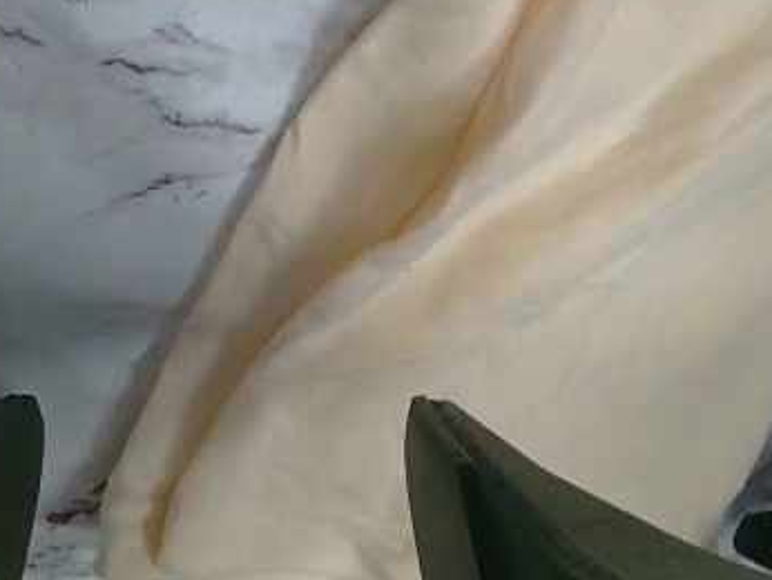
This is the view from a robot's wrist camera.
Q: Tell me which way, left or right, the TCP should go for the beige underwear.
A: right
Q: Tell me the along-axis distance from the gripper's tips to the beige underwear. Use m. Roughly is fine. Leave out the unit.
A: 0.05
